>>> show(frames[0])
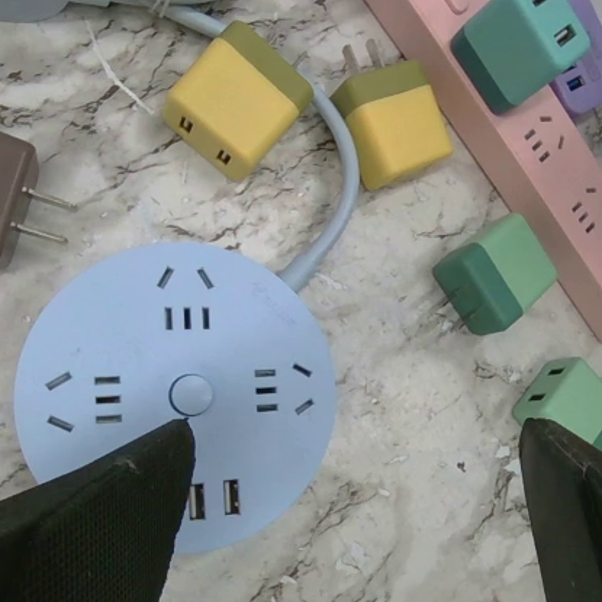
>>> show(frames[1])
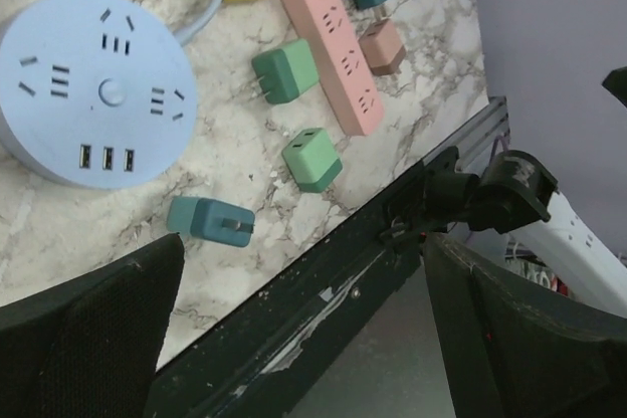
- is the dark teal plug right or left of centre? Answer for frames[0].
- Right
